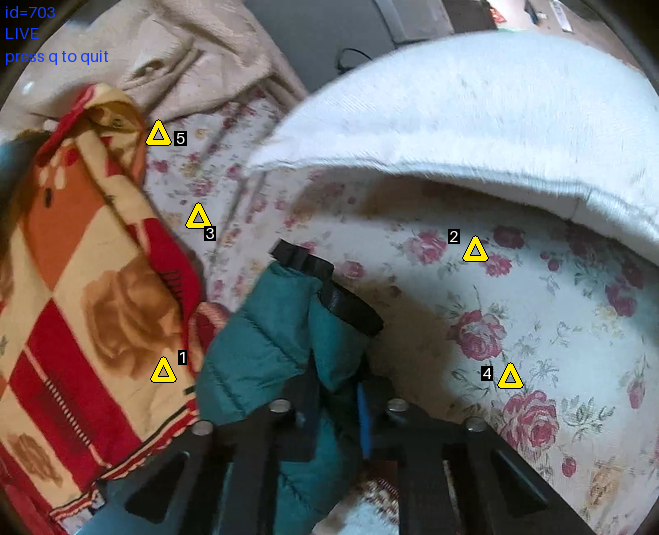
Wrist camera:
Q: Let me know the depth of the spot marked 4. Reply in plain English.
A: The depth is 0.099 metres.
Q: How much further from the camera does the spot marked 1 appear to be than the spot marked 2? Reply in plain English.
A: by 0.124 metres
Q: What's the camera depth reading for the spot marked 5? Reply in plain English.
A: I'd say 0.252 metres.
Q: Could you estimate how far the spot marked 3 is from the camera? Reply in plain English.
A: Roughly 0.293 metres.
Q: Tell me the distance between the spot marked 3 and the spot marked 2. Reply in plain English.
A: The distance is about 0.316 metres.
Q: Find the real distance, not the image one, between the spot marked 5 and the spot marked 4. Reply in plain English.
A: Around 0.466 metres.
